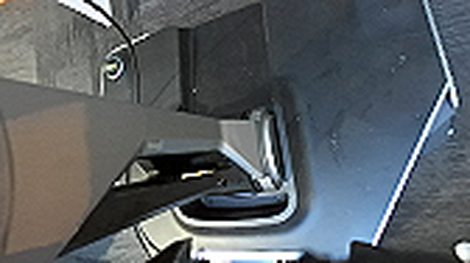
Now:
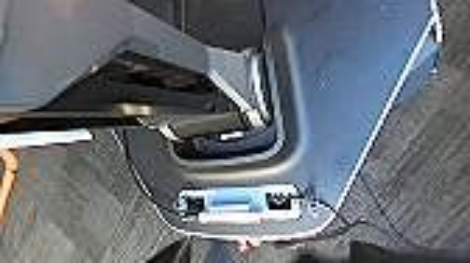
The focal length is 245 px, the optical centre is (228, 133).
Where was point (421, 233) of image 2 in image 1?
out of view
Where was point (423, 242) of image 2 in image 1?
out of view
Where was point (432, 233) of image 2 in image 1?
out of view
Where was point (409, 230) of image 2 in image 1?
out of view
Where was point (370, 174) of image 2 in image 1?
hidden
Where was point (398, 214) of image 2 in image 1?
out of view
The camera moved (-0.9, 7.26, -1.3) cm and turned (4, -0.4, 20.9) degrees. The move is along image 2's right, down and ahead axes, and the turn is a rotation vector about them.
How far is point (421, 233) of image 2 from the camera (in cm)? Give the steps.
Same point in image 1: out of view, so can't triangulate
Estimated depth: about 59.8 cm
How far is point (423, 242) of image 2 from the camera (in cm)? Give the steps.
Same point in image 1: out of view, so can't triangulate
Estimated depth: about 59.7 cm
